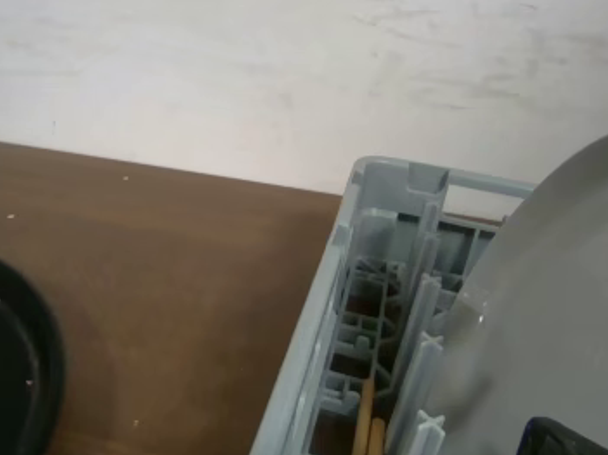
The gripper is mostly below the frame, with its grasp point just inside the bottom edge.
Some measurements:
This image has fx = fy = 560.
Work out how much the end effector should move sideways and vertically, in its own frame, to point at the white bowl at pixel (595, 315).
Right by 14.7 cm and down by 5.4 cm.

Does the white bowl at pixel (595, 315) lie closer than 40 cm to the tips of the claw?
Yep.

